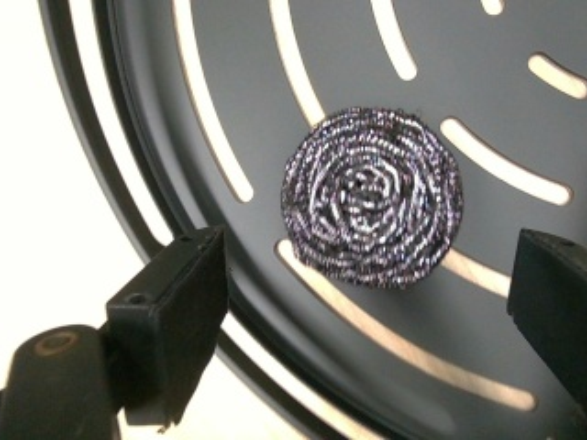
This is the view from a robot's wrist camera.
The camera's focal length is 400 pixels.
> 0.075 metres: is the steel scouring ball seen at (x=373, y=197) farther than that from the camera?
yes
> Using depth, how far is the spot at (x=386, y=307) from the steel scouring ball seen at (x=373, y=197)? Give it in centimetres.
5.9 centimetres
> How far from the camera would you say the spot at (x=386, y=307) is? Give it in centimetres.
15.8 centimetres
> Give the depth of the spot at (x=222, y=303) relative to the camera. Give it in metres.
0.097 metres
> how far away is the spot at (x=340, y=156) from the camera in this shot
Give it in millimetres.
122 millimetres
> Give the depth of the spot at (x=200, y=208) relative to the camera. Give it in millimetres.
168 millimetres
